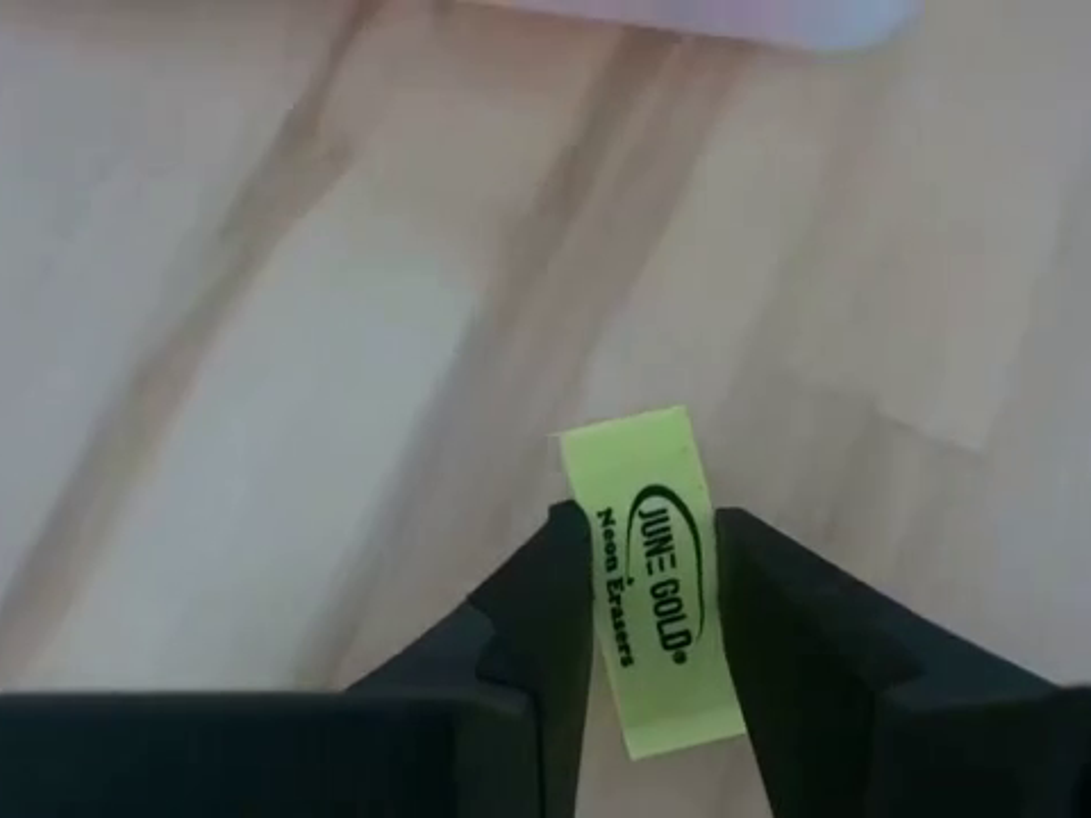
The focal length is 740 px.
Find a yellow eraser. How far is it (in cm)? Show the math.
Pixel: (651, 578)
Edges: (625, 418), (687, 746)
Apparent size = √((687 - 625)² + (746 - 418)²) = 334 px
Real size ≈ 4.9 cm
Distance = focal length × real size / apparent size = 740 × 4.9 / 334 = 10.9 cm
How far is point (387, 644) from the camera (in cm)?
11.5
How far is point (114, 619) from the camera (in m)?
0.114
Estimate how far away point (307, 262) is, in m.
0.126
